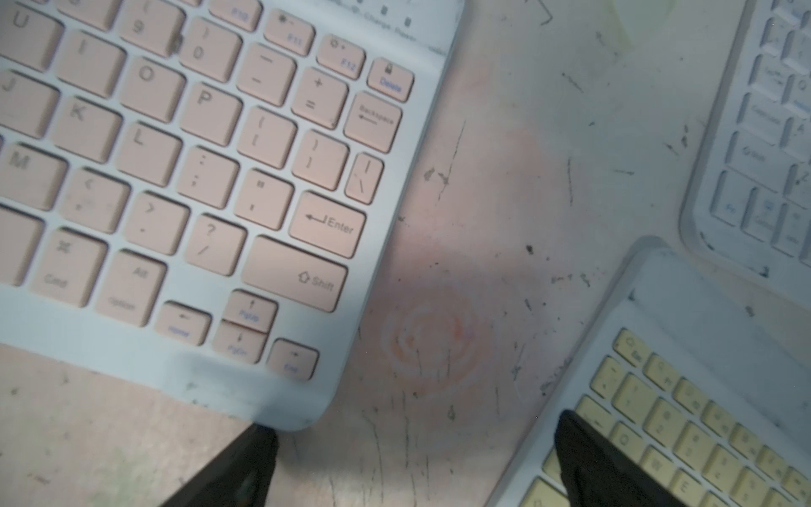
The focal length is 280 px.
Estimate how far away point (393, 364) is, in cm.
10.4
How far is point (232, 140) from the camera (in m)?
0.086
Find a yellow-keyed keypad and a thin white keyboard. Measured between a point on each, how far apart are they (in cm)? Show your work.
Yellow-keyed keypad: at (665, 421), depth ≈ 11.6 cm
Thin white keyboard: at (212, 132), depth ≈ 8.6 cm
Offset across the image ≈ 19.0 cm
Depth offset = 11.6 - 8.6 = 3.0 cm
Distance = √(offset across the image² + depth offset²) = √(19.0² + 3.0²) = 19.2 cm
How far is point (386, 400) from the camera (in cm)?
10.4
